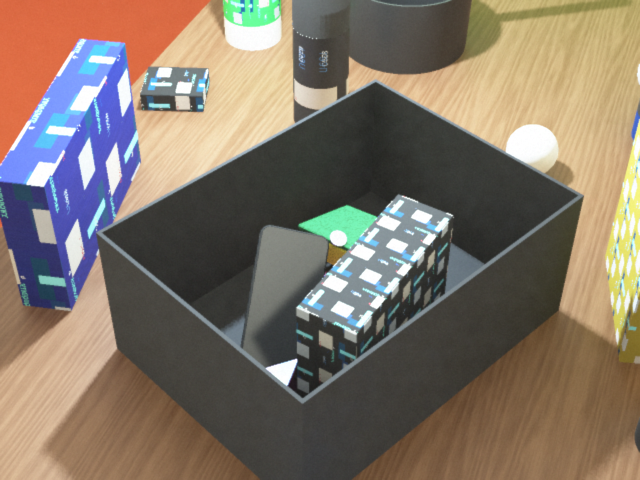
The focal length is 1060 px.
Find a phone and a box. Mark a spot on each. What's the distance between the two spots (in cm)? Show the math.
Phone: pixel (281, 291), depth ≈ 110.5 cm
Box: pixel (175, 89), depth ≈ 149.0 cm
Difference across the image ≈ 31.3 cm
Depth difference = 149.0 − 110.5 = 38.5 cm
Straight-line distance = √(difference across the image² + depth difference²) = √(31.3² + 38.5²) = 49.6 cm
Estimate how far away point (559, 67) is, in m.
1.588
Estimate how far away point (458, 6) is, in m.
1.526
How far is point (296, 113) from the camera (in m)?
1.462
